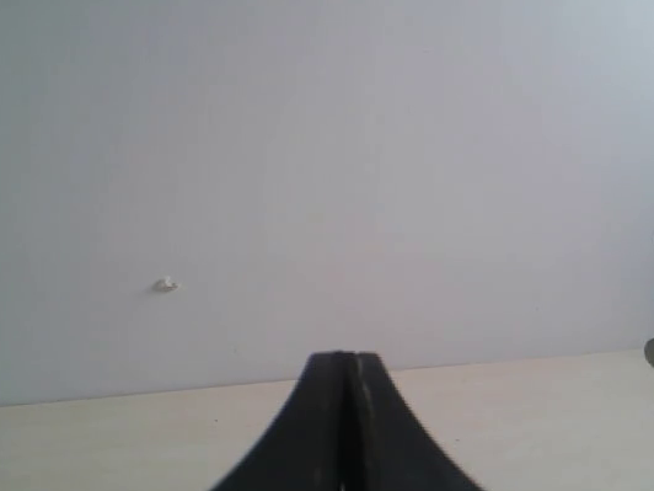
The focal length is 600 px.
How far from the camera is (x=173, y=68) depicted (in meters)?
0.577

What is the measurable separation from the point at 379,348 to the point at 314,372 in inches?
25.82

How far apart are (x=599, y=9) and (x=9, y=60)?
62.4 centimetres

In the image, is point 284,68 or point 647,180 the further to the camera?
point 647,180

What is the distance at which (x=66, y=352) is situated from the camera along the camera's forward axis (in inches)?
24.82

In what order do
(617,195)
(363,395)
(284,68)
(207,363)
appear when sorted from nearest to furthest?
1. (363,395)
2. (284,68)
3. (207,363)
4. (617,195)

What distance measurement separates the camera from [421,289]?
74.1 centimetres

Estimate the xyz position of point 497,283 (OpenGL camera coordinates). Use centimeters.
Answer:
(21.9, -4.9, -77.6)

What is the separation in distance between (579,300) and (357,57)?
1.521 ft

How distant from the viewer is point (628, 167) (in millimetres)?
782

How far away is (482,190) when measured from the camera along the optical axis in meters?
0.724

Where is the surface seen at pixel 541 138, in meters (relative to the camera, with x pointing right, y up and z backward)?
(0.260, 0.130, -0.727)

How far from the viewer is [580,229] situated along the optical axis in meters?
0.790

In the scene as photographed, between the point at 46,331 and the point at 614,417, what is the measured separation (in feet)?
2.055

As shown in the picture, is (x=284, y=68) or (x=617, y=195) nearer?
(x=284, y=68)

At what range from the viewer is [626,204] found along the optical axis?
31.51 inches

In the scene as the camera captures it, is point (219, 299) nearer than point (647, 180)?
Yes

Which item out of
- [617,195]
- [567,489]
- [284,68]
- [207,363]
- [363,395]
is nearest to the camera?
[363,395]

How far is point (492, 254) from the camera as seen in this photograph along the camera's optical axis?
75.8cm

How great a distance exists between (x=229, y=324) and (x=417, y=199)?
0.257 meters

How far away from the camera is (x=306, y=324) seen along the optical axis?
0.706 m

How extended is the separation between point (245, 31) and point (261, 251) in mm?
227

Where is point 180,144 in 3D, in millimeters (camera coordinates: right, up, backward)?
(-145, 100, -601)
